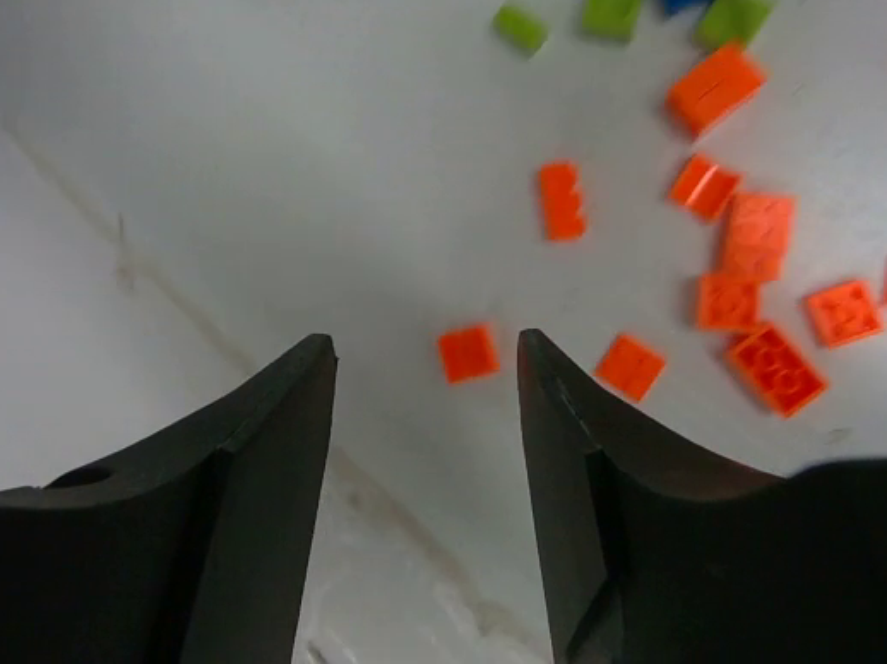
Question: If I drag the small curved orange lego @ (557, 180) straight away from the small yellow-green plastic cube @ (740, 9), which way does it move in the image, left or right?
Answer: left

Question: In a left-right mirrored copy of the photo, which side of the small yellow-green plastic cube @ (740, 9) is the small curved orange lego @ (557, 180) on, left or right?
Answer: right

